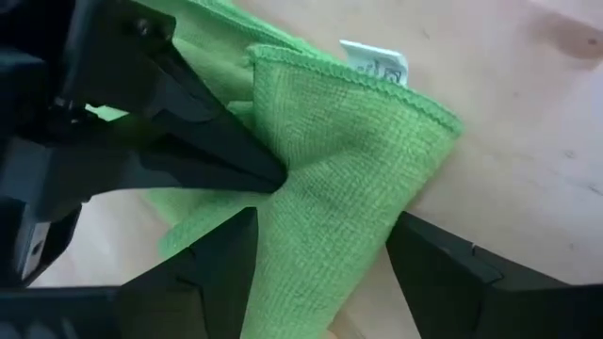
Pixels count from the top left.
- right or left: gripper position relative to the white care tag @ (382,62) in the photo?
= left
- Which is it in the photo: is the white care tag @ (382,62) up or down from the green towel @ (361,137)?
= up
